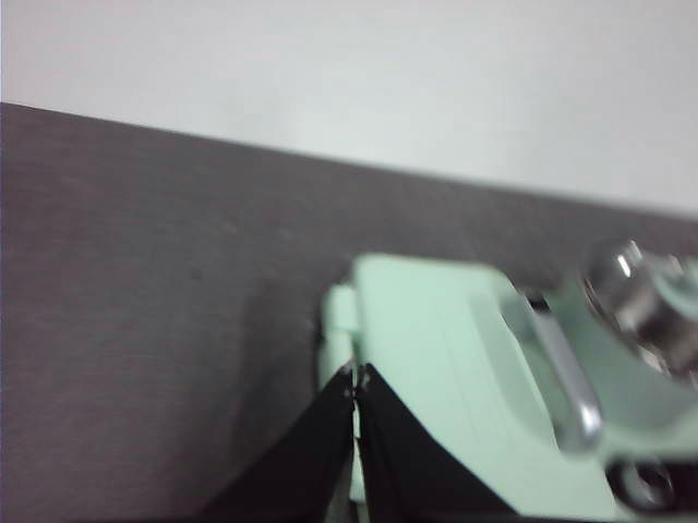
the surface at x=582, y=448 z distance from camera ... 13.7 in
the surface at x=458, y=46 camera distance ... 26.2 in
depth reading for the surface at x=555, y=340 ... 15.3 in
